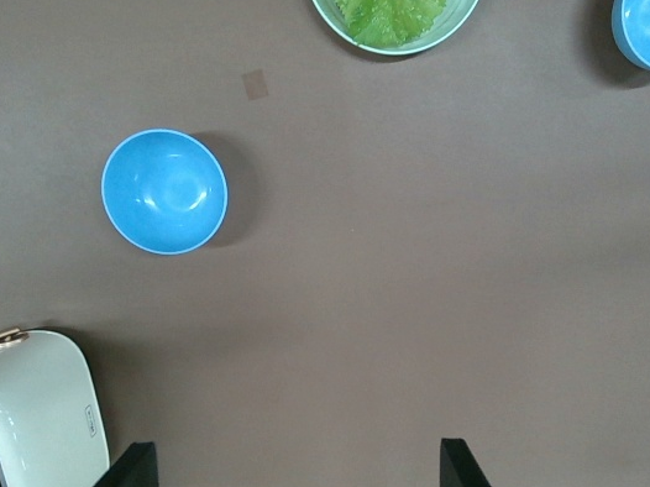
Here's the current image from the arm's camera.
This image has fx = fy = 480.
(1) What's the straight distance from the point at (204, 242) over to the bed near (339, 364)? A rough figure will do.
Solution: not visible
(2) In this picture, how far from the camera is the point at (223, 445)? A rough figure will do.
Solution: 0.65 meters
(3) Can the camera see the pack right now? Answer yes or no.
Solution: no
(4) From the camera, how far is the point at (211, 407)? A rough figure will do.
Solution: 0.63 meters
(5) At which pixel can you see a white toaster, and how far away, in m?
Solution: (12, 425), 0.47 meters
